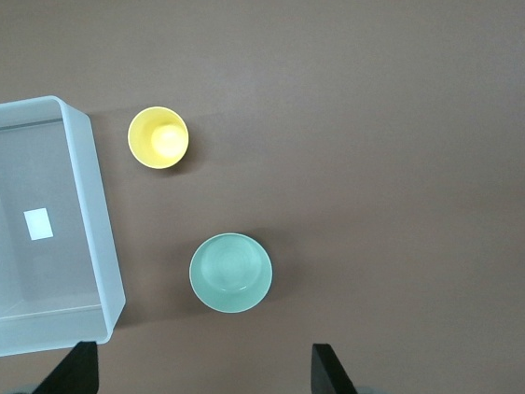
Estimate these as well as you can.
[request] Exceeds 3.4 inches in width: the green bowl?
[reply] Yep.
